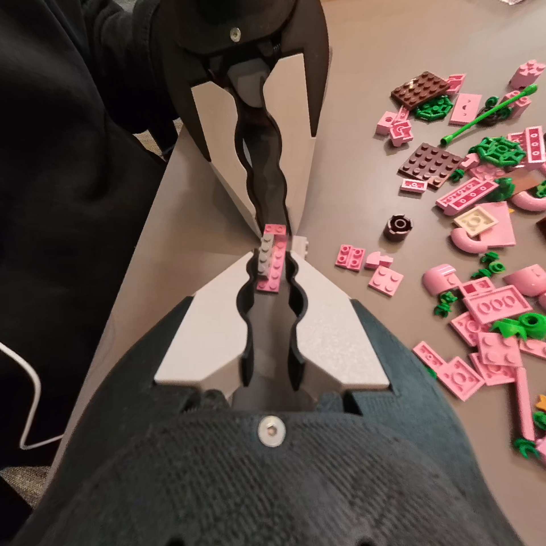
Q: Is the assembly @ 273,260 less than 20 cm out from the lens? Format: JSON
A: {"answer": true}
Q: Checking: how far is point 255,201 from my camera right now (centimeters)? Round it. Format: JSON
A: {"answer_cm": 17}
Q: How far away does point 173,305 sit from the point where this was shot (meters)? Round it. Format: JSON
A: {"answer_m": 0.18}
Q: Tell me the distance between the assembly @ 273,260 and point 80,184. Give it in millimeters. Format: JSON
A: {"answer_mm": 167}
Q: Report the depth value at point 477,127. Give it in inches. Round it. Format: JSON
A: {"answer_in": 7}
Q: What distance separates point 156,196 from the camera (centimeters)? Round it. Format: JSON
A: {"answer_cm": 22}
